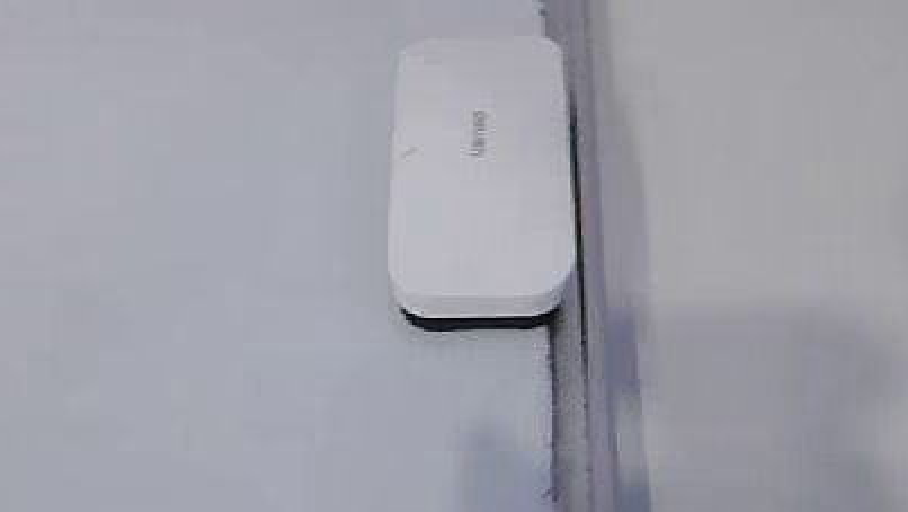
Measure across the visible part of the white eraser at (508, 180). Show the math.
Physical span ≈ 6.0 cm
Endpoints: (393, 180), (571, 180)
Span in pixels = 571 − 393 = 178 px
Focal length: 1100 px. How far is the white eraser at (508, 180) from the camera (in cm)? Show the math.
Distance from the camera = focal length × physical span ÷ span in pixels = 1100 × 6.0 ÷ 178 = 37.1 cm
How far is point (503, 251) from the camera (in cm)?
35.6
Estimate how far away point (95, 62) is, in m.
0.474
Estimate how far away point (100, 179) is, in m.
0.432
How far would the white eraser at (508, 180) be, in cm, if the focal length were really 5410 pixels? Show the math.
Distance from the camera = focal length × physical span ÷ span in pixels = 5410 × 6.0 ÷ 178 = 182.4 cm
